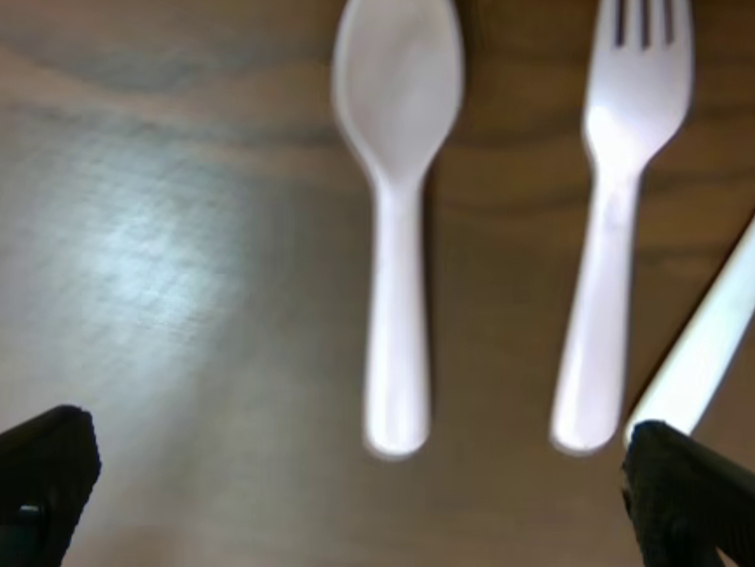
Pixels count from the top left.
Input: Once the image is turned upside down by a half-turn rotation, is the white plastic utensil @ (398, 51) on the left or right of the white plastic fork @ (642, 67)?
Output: Right
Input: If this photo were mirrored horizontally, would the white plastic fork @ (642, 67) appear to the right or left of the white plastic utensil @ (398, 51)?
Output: Left
